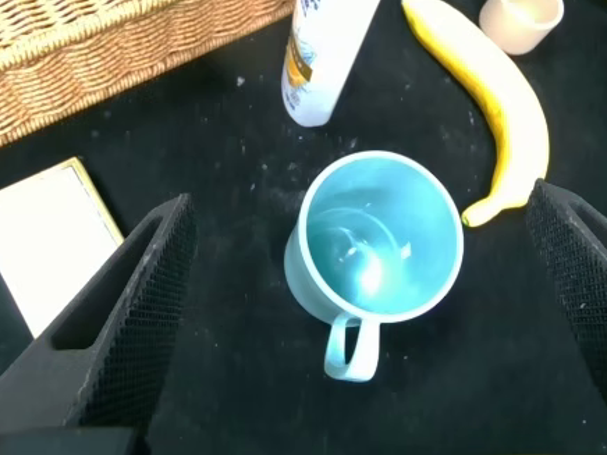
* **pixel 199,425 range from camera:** 25.3 cm
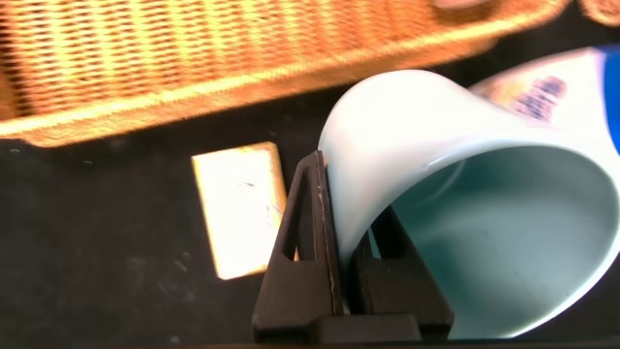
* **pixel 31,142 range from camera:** 24.0 cm
